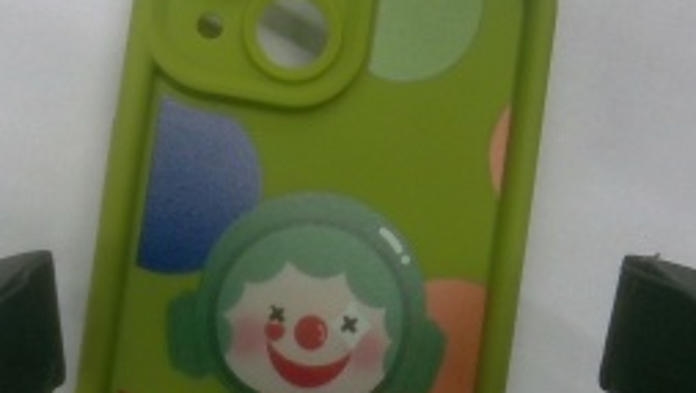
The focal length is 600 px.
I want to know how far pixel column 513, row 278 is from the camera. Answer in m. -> 0.112 m.
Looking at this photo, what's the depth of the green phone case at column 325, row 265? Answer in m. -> 0.106 m.
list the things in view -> phone case, two dark gripper fingers, white surface
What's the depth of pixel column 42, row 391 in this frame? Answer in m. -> 0.074 m.
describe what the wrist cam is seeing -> A green phone case with a cartoon clown face lies on a white surface, with a dark gripper finger at each side of the frame.
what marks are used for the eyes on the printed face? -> The eyes are drawn as small dark X marks.
